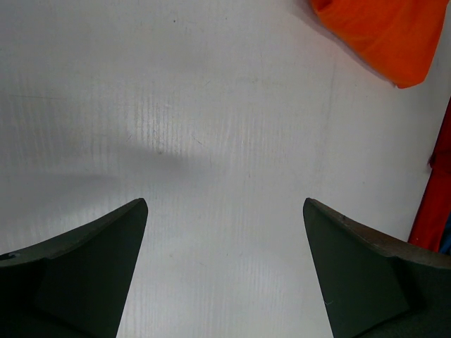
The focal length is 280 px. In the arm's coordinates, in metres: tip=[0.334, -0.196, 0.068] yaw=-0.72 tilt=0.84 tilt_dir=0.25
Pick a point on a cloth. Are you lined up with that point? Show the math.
Cloth: at (393, 34)
Going straight down, the gripper lands at: (174, 185)
Error right in the image: about 0.210 m
Error up in the image: about 0.123 m
Image right, in the arm's axes = (cos(yaw), sin(yaw)) = (cos(-0.72), sin(-0.72)) = (0.752, -0.659)
Image up, in the arm's axes = (-sin(yaw), cos(yaw)) = (0.659, 0.752)
Move = error right * image right + error up * image up = 0.210 * (0.752, -0.659) + 0.123 * (0.659, 0.752) = (0.239, -0.046) m
Goal = tip + move = (0.334, -0.196) + (0.239, -0.046) = (0.573, -0.242) m
Length of the move = sqrt(0.239^2 + (-0.046)^2) = 0.243 m
Lined up (within 0.02 m)? 0.243 >= 0.02, so no
